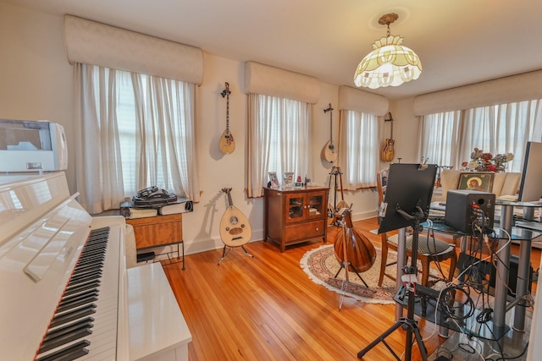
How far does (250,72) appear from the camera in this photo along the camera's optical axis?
2938mm

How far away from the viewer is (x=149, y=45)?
2328 millimetres

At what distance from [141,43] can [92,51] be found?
1.42 feet

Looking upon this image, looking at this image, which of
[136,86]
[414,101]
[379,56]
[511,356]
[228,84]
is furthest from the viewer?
[414,101]

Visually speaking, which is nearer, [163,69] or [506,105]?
[163,69]

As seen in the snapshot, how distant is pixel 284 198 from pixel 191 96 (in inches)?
65.3

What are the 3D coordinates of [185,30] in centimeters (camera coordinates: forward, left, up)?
(226, 85, 150)

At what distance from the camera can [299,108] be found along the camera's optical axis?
3512 millimetres

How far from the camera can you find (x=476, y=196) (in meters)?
1.20

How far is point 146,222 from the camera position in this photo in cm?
221

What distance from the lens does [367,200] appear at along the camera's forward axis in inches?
185

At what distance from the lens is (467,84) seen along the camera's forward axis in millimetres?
3697

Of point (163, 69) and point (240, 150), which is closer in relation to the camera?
point (163, 69)

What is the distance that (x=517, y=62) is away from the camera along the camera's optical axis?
2873mm

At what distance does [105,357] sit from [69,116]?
242cm

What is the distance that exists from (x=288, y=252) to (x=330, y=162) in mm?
1893

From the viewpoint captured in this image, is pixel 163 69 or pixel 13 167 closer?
pixel 13 167

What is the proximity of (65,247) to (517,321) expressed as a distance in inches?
104

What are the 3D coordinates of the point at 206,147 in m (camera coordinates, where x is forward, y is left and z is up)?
(2.89, 0.83, 0.42)

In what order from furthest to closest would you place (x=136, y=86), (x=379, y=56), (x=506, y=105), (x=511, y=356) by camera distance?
(x=506, y=105), (x=136, y=86), (x=379, y=56), (x=511, y=356)

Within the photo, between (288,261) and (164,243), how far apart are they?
4.45 ft

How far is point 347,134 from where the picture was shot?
4.10 m

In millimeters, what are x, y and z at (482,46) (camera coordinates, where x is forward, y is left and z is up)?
(2529, -2356, 1492)
